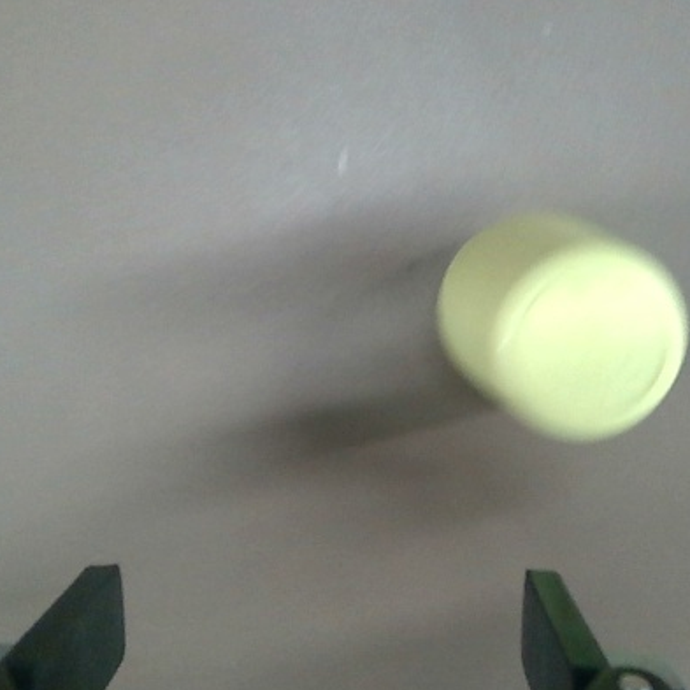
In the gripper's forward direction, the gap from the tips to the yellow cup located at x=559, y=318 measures 0.036 m.
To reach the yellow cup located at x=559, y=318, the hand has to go right.
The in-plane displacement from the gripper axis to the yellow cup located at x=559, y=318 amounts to 0.063 m to the right and 0.061 m up.
